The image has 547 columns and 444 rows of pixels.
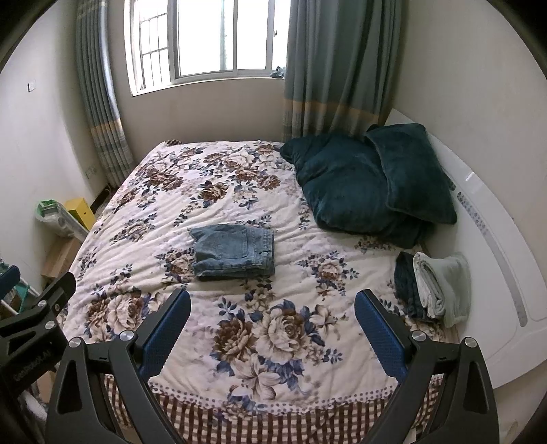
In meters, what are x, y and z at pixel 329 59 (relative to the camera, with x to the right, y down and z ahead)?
(0.419, -1.256, 1.124)

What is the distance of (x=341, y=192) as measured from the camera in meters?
0.896

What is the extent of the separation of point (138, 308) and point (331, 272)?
2.504 ft

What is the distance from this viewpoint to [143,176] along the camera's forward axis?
4.016 feet

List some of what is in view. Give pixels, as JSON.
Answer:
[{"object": "white headboard", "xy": [496, 273]}]

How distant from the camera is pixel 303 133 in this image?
5.226 feet

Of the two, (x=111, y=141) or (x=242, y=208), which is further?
(x=111, y=141)

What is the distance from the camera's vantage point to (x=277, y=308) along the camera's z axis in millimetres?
700

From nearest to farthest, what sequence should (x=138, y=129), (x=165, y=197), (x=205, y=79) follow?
(x=165, y=197), (x=205, y=79), (x=138, y=129)

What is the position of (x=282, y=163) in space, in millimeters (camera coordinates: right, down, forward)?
(67, -441, 1318)

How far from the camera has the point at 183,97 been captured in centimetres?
143.1

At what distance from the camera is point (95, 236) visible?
87.8cm

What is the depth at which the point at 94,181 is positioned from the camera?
65.07 inches

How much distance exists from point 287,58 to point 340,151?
0.875 meters

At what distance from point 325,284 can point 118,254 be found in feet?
3.020

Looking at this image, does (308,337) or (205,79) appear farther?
(205,79)

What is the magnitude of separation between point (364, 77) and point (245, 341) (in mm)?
1821

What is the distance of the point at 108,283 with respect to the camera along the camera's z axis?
2.240ft
